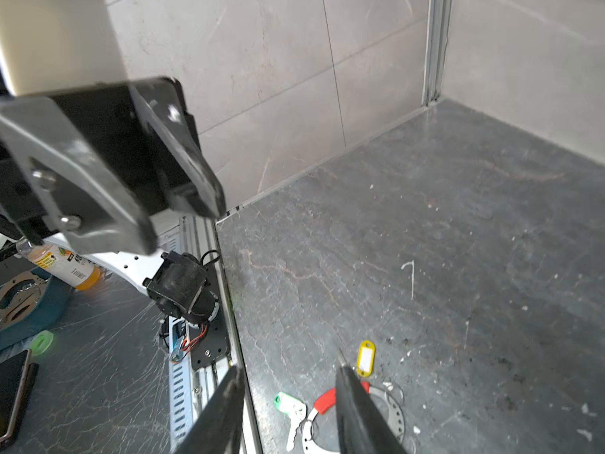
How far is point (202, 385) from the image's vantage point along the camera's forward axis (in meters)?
0.429

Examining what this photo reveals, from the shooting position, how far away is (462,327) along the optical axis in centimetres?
38.9

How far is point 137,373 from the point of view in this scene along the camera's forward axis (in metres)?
0.472

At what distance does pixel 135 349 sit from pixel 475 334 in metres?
0.593

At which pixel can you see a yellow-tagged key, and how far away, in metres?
(365,358), 0.392 metres

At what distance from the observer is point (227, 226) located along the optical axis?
2.173ft

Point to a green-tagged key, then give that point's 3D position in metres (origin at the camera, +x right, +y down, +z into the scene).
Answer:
(287, 401), at (-0.023, 0.241, 0.385)

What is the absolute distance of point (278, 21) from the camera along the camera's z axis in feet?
1.815

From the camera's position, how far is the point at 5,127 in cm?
9.3

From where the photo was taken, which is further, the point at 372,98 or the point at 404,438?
the point at 372,98

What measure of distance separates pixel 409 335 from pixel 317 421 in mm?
174

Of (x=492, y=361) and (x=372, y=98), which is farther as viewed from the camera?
(x=372, y=98)

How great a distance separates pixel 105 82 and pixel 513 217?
1.905 feet

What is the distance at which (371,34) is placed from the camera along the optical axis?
646 mm

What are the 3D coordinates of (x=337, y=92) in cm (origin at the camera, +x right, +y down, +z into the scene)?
(9.1, -33.1, 69.5)

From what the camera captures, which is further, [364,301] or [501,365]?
[364,301]

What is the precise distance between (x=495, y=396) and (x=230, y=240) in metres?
0.532

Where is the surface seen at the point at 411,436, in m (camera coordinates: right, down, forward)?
(0.134, 0.241, 0.330)

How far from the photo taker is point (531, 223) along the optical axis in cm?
45.7
